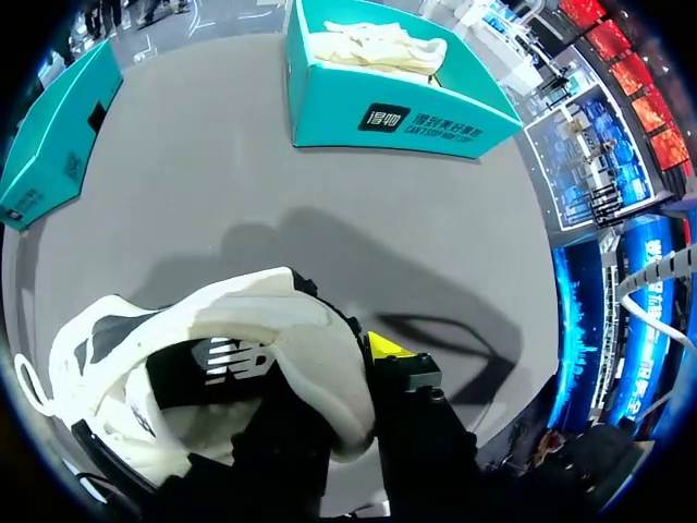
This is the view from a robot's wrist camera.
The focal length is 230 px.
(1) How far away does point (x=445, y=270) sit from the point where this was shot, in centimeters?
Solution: 33.2cm
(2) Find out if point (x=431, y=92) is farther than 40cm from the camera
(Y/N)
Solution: N
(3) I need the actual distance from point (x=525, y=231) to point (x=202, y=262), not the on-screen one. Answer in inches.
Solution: 24.5in
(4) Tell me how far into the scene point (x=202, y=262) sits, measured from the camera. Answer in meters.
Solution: 0.230m
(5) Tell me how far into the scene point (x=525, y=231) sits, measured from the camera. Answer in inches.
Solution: 17.1in
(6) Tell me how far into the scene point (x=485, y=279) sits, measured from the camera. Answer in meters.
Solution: 0.358m
